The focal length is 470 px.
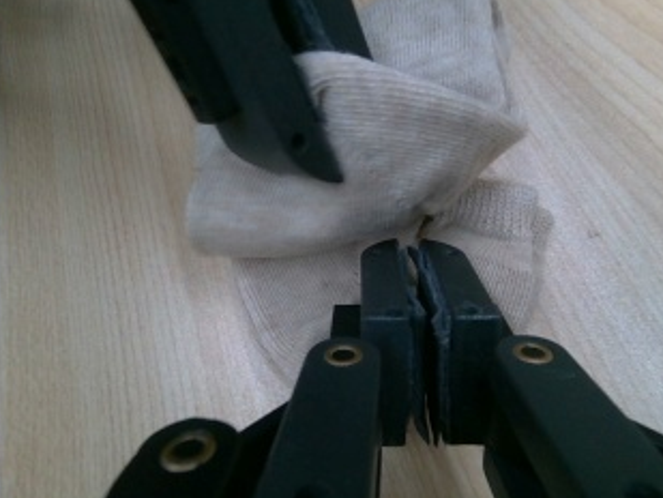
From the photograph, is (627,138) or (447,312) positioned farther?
(627,138)

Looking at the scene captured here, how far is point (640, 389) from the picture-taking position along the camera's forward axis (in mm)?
96

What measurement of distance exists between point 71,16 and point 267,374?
0.585 ft

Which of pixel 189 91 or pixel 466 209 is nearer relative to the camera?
pixel 189 91

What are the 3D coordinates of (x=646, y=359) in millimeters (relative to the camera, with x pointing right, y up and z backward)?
(70, -25, -98)

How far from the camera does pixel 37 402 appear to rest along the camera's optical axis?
0.416 ft

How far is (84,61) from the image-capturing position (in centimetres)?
18.5

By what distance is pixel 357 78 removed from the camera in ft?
0.23

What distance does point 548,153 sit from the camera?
0.12 meters

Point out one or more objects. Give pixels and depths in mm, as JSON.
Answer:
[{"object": "sock", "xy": [398, 129], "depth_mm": 75}]

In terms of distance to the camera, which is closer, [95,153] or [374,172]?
[374,172]

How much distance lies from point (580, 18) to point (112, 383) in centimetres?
17.5

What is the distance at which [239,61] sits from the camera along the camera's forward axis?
0.07 metres

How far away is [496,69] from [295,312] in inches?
2.60

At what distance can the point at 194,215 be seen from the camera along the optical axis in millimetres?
105

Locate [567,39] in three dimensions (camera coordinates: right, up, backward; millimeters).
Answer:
(75, 66, -141)

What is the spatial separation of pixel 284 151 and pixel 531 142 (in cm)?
8.4

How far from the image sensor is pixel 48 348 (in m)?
0.13
